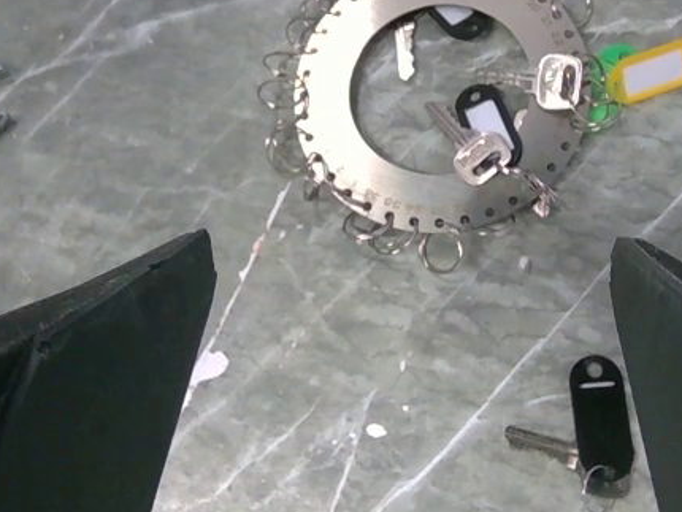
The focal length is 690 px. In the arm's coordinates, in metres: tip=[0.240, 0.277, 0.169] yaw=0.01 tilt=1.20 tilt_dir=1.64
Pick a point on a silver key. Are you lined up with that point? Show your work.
Silver key: at (479, 160)
Going straight down, the gripper lands at: (481, 326)
Error right in the picture ≈ 0.002 m
Error up in the picture ≈ 0.071 m
Picture right, in the arm's axes = (cos(yaw), sin(yaw)) = (cos(0.01), sin(0.01)) = (1.000, 0.010)
Picture up, in the arm's axes = (-sin(yaw), cos(yaw)) = (-0.010, 1.000)
Move = error right × picture right + error up × picture up = 0.002 × (1.000, 0.010) + 0.071 × (-0.010, 1.000) = (0.001, 0.071) m
New position = tip + move = (0.240, 0.277) + (0.001, 0.071) = (0.241, 0.348) m
Length of the move = √(0.001² + 0.071²) = 0.071 m
Lined up (within 0.02 m)? 0.071 ≥ 0.02, so no
